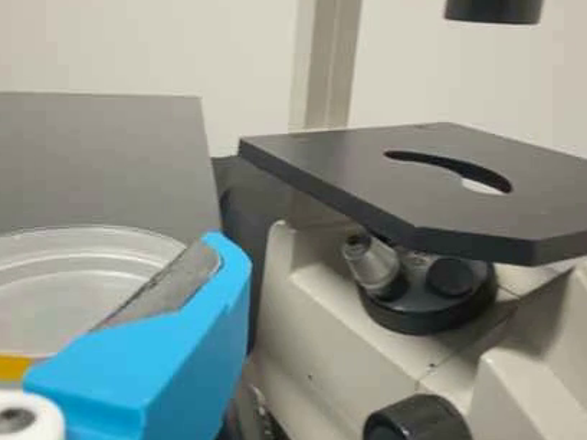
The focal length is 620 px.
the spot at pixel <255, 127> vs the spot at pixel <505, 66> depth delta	37.8 cm
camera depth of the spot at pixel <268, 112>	109.0 cm
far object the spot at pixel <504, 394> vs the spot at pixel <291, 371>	the spot at pixel <291, 371>
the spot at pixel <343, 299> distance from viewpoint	38.2 cm
